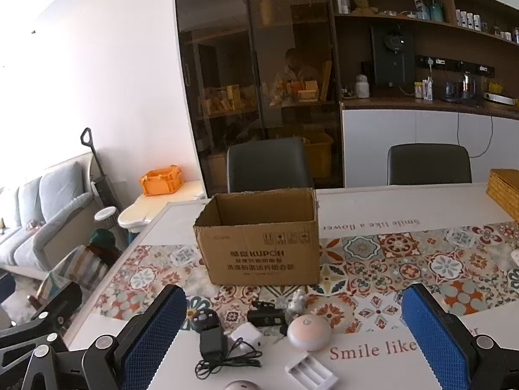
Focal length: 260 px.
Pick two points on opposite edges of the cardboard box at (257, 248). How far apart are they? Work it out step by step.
Real span ≈ 19.9 cm
Opposite edges: (253, 192), (260, 285)
Span in the image = √((260 − 253)² + (285 − 192)²) = 93 px
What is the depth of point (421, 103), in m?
1.201
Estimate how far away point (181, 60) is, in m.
1.182
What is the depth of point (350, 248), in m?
0.615
